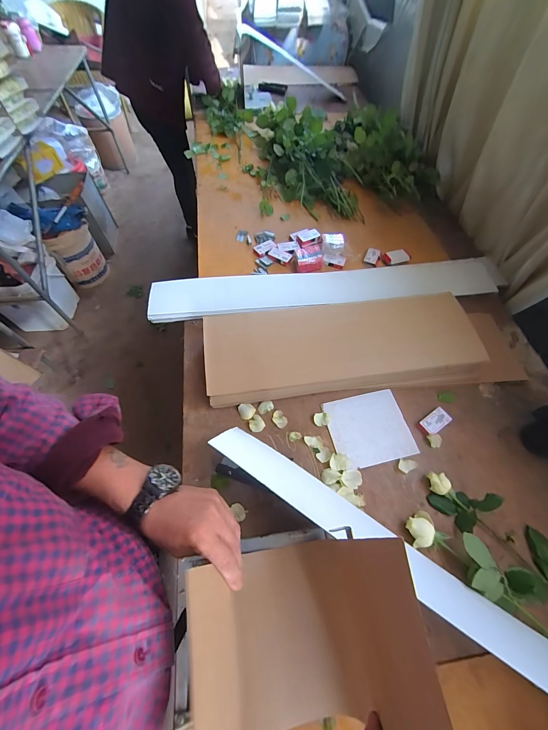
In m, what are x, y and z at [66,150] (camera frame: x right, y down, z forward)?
(-1.214, -1.258, 1.680)

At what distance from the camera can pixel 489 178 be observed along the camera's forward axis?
0.857 meters

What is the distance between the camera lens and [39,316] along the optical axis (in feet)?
4.657

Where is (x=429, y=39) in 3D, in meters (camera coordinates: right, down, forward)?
(0.581, -1.222, 1.078)

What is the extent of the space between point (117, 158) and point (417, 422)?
100.18 inches

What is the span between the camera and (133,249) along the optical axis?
1.864 meters

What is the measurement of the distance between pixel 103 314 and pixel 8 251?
0.486 meters

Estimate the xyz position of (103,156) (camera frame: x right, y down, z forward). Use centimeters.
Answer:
(-120.7, -148.2, 203.7)

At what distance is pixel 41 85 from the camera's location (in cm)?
130.9

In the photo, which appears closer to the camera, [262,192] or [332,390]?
[332,390]

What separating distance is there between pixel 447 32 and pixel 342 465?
1445 mm

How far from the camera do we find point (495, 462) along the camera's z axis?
1.980 ft

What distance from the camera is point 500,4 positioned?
0.749 metres

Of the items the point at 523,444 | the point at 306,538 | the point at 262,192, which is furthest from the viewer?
the point at 262,192

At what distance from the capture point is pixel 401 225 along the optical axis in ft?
3.206

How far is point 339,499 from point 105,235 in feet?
5.950

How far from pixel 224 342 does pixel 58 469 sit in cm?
43.1

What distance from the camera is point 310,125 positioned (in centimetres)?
111.9

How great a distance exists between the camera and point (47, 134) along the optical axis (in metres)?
1.638

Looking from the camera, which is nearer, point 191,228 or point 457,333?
point 457,333

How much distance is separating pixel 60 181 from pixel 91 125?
541 millimetres

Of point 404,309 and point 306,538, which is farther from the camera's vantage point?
point 404,309

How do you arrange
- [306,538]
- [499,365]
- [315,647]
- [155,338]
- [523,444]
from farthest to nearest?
[155,338], [499,365], [523,444], [306,538], [315,647]
